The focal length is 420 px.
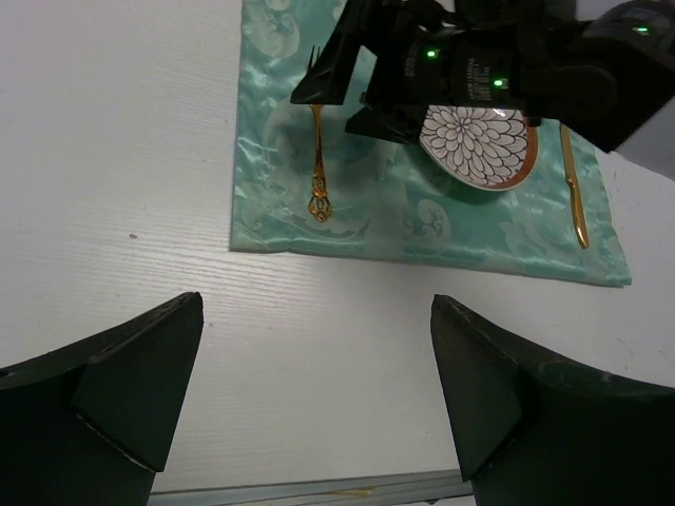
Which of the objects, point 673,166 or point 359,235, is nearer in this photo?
point 673,166

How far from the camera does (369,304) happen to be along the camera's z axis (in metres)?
0.435

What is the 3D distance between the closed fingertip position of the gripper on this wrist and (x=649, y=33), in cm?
24.4

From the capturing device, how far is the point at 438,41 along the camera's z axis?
312mm

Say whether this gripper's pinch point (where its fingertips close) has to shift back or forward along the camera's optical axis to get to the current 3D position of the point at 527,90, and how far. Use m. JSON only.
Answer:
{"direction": "forward", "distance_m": 0.113}

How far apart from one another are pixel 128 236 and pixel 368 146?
27.5 cm

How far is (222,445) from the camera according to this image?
0.349m

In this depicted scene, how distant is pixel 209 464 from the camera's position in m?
0.342

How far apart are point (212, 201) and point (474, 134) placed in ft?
1.166

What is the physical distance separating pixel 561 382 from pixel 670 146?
248 millimetres

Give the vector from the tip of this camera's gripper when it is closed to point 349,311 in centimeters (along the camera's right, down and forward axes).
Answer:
(2.6, 3.9, 27.5)

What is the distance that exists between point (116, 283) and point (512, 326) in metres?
0.432

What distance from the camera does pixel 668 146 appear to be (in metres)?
0.240

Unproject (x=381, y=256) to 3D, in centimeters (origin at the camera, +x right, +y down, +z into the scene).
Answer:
(5.6, 0.0, 44.7)

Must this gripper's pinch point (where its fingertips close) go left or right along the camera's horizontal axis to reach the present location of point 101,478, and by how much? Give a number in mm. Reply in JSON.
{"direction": "left", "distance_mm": 43}

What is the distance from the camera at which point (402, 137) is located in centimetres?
39.7

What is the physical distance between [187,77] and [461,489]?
1.667 ft

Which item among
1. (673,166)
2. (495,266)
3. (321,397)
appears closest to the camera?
(673,166)

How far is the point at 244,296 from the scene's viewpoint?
15.31 inches

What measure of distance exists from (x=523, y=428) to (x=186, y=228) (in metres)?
0.357

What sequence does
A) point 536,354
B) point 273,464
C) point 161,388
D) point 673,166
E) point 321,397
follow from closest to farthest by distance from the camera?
point 536,354 → point 161,388 → point 673,166 → point 273,464 → point 321,397

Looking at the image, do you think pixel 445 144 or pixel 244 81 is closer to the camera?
pixel 244 81

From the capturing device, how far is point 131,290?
13.97 inches

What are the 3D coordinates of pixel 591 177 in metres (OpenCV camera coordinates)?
(0.399, -0.121, 0.625)

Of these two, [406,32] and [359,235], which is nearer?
[406,32]

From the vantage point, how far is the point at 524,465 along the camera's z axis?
7.7cm

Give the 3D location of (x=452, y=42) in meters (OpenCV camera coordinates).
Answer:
(0.091, -0.158, 0.303)
